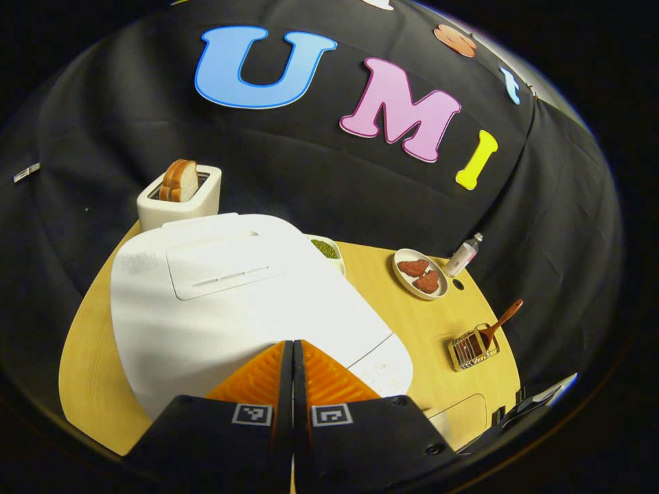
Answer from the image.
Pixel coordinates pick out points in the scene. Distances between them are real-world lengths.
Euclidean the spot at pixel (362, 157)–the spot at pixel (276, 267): 467 millimetres.
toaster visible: Yes.
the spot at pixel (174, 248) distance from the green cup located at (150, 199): Not in view.
